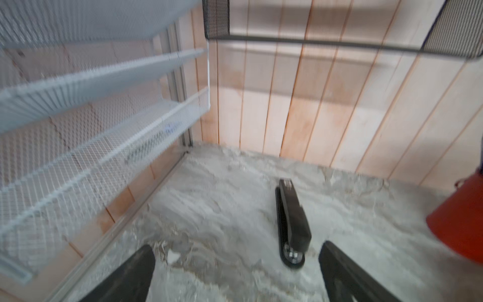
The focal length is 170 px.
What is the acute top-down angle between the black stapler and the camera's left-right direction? roughly 89°
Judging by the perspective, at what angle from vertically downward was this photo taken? roughly 55°
